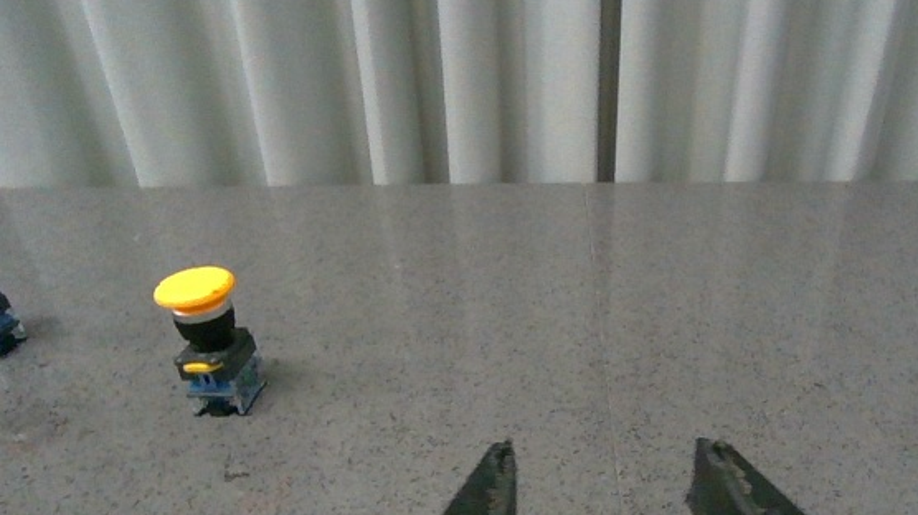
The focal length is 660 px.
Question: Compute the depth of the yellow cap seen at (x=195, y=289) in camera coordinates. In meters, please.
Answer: 0.334 m

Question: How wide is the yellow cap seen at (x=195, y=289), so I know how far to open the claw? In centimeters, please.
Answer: 3.7 cm

